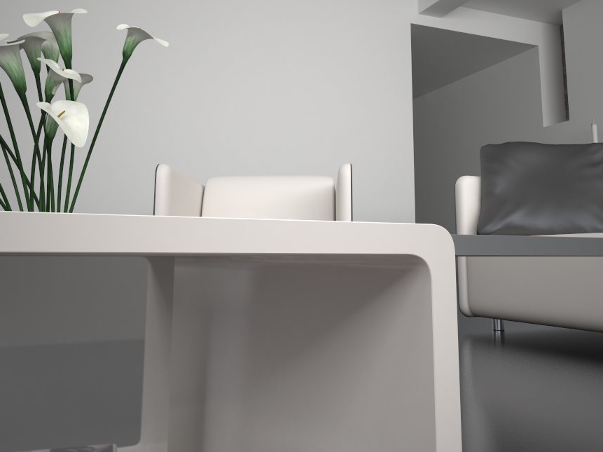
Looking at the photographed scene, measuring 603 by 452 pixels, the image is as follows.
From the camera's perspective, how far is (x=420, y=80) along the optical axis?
266 inches

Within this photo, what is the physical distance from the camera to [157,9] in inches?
167

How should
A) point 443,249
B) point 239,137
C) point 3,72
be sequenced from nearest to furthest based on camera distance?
point 443,249
point 3,72
point 239,137

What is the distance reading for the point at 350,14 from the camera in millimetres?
4839

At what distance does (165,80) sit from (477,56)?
3222 mm

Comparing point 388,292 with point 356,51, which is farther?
point 356,51

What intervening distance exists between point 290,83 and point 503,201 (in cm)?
243

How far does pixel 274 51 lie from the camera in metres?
4.57

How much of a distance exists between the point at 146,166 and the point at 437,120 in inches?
158

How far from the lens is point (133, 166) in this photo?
13.6 feet

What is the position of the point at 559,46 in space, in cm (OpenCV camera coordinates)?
(247, -170, 568)

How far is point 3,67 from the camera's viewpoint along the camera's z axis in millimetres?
1229

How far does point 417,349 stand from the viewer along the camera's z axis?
33 centimetres

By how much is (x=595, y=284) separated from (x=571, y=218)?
1.59 feet

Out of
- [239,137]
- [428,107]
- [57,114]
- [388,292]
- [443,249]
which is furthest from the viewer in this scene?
[428,107]

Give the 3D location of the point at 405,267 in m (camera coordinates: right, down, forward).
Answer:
(0.06, 0.02, 0.34)

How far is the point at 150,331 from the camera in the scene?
628mm

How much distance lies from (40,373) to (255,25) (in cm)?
427

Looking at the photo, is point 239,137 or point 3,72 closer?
point 3,72

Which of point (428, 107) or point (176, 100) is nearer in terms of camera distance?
point (176, 100)

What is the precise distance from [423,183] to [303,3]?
3296mm

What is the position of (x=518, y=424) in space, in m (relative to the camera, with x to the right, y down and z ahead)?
(0.39, 0.36, 1.16)

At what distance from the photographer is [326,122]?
471 centimetres
